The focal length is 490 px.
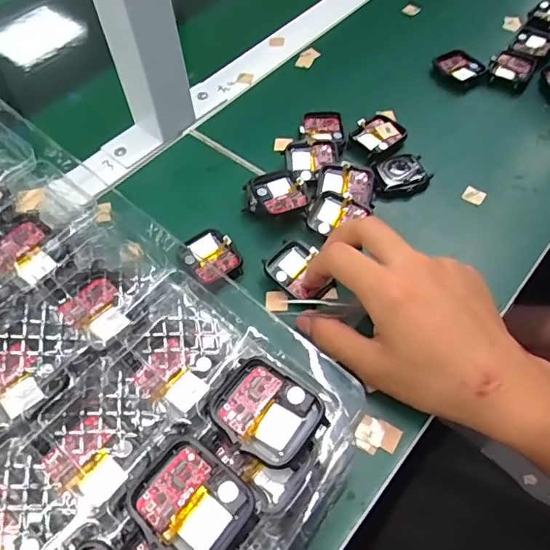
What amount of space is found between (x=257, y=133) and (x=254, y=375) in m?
0.286

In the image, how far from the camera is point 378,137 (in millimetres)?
419

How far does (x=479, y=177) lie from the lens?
1.297 feet

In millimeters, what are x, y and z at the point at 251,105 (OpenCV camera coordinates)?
(-22, -161, 468)

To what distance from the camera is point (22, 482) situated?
0.672 ft

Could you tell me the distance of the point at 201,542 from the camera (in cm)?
19.0

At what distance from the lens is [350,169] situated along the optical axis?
38.6cm

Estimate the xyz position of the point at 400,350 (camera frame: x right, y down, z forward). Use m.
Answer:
(0.069, 0.042, 0.272)

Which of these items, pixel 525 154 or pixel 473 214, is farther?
pixel 525 154

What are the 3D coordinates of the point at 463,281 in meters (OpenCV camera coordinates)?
(0.110, 0.004, 0.286)

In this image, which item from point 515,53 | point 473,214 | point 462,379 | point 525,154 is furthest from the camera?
point 515,53

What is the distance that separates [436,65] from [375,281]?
0.295m

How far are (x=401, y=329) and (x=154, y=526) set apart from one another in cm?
15.5

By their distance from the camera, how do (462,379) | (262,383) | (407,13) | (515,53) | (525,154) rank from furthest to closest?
1. (407,13)
2. (515,53)
3. (525,154)
4. (462,379)
5. (262,383)

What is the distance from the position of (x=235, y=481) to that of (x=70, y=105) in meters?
0.424

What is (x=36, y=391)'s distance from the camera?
227 mm

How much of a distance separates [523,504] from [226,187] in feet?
1.070

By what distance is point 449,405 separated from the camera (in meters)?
0.271

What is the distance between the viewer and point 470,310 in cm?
27.8

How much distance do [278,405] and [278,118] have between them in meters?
0.322

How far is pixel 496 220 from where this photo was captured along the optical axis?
374mm

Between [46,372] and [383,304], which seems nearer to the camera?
[46,372]

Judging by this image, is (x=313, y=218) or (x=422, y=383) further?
(x=313, y=218)
